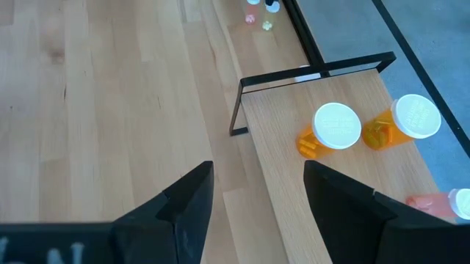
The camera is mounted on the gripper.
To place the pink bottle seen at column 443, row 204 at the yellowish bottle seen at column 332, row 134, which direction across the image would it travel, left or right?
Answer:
Left
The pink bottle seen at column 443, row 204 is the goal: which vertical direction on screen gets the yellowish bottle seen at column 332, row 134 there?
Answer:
Down
